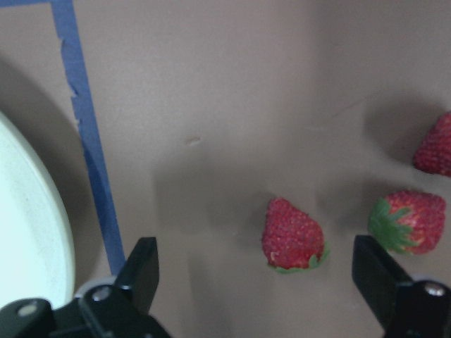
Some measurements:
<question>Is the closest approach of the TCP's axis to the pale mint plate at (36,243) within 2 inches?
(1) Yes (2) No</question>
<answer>(2) No</answer>
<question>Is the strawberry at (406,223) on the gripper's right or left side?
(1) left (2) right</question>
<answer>(2) right</answer>
